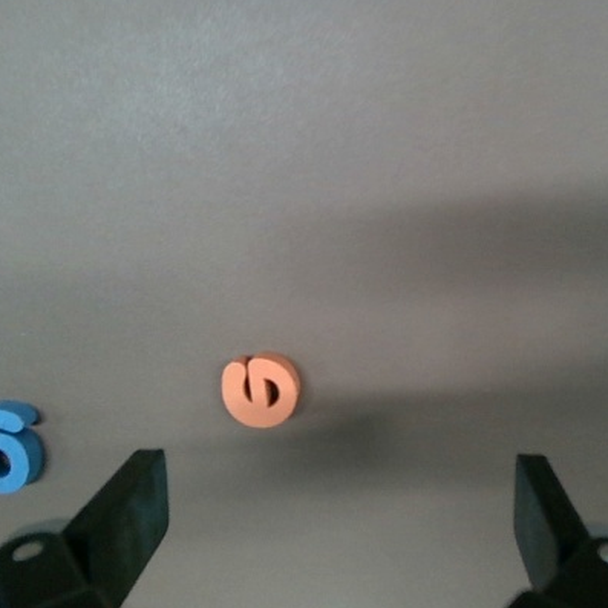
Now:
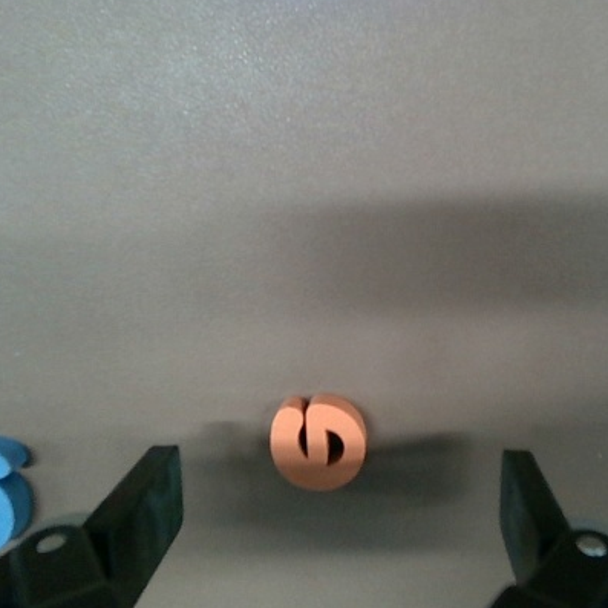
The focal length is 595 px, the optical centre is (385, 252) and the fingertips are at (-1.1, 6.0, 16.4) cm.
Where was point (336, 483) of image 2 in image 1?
[276, 420]
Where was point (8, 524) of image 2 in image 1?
[25, 469]
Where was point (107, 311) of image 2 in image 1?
[91, 297]
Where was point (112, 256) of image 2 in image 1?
[92, 253]
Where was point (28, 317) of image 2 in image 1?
[30, 305]
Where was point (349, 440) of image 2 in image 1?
[284, 386]
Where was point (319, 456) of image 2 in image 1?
[260, 399]
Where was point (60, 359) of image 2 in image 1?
[57, 336]
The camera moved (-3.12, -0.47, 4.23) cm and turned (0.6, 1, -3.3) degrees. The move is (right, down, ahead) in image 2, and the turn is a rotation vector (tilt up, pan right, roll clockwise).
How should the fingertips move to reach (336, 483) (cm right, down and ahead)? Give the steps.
Same point in image 1: (276, 420)
Lens distortion: small
With the camera's turn undone = (276, 420) rotated by (-0.6, -1, 3.3) degrees = (255, 420)
Disparity in x = 255 − 336 = -81 px
Pixels from centre = 255 − 385 = -130 px
Depth = (focal length × move right − pixels from centre × move ahead) / disparity = (595 × (-3.12) − (-130) × 4.23) / (-81) = (-1856.4 − (-549.9)) / (-81) = -1306.5 / (-81) = 16.1 cm
Right of the camera = (x − centre x) × depth / focal length = (336 − 385) × 16.1 / 595 = -1.3 cm
Down from the camera = (y − centre y) × depth / focal length = (483 − 252) × 16.1 / 595 = 6.3 cm
Offset = (right, down, depth) − fingertips = (-1.3, 6.3, 16.1) − (-1.1, 6.0, 16.4) = (-0.2, 0.3, -0.3) cm
Is that point where the fingertips would close? yes
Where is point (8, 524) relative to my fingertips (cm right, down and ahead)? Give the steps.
Same point in image 1: (25, 469)
Lens distortion: small
With the camera's turn undone = (25, 469) rotated by (-0.6, -1, 3.3) degrees = (-3, 457)
Disparity in y = 457 − 524 = -67 px
Pixels from centre = 457 − 252 = 205 px
Depth = (focal length × move down − pixels from centre × move ahead) / disparity = (595 × (-0.47) − 205 × 4.23) / (-67) = (-279.65 − 867.15) / (-67) = -1146.8 / (-67) = 17.1 cm
Right of the camera ≈ -10.9 cm
Down from the camera ≈ 8.0 cm
Offset = (right, down, depth) − fingertips = (-10.9, 8.0, 17.1) − (-1.1, 6.0, 16.4) = (-9.8, 2.0, 0.7) cm
Is that point where the fingertips would close? no
